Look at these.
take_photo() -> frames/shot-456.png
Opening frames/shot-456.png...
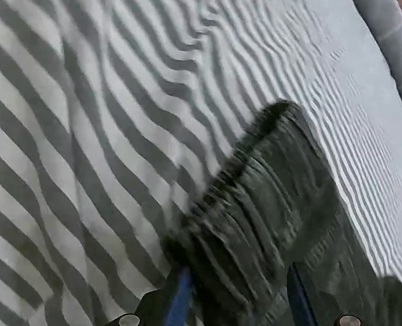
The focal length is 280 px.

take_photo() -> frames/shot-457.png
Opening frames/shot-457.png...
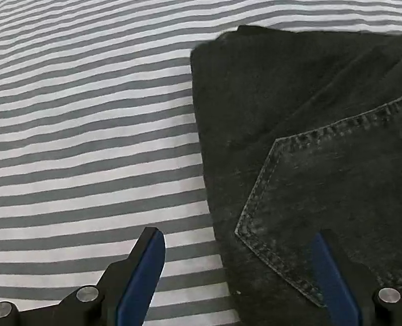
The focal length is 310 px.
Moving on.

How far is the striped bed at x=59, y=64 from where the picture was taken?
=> Close to 25.5 cm.
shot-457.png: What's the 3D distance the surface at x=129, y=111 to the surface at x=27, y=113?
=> It comes to 9.6 cm.
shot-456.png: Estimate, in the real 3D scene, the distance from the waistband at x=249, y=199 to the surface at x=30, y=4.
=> The distance is about 13.7 cm.
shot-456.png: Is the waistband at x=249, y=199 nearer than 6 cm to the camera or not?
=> Nope
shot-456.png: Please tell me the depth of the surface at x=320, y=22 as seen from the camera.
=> Close to 33.9 cm.
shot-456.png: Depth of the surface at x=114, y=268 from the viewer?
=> Estimated at 9.5 cm.
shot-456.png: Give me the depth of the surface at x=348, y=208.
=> 24.4 cm or so.
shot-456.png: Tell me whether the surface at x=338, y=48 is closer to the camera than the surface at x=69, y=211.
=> Nope
